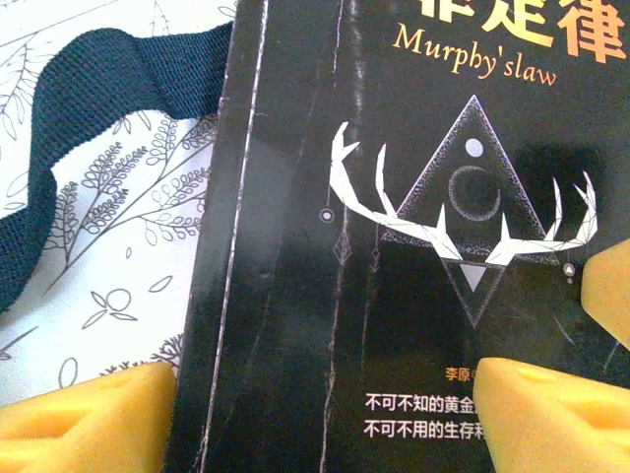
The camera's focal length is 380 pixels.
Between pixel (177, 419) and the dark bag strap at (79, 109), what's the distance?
3.1 inches.
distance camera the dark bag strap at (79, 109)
3.7 inches.
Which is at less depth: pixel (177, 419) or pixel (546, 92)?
Pixel (177, 419).
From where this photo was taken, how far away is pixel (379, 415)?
3.7 inches.
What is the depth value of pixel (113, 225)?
4.0 inches.
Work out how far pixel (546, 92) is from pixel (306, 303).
4.2 inches.
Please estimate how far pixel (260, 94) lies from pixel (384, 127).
1.4 inches.
